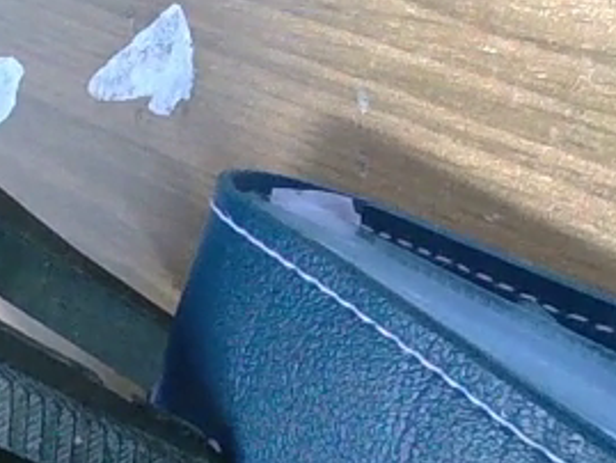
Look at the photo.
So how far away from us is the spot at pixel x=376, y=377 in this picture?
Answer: 3.4 in, roughly.
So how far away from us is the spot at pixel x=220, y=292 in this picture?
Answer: 4.2 in, roughly.
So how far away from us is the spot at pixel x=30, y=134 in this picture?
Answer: 7.5 in, roughly.
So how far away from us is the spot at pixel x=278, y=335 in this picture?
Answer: 3.8 in, roughly.
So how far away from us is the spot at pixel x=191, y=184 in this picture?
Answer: 5.8 in, roughly.
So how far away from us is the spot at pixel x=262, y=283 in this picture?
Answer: 4.0 in, roughly.
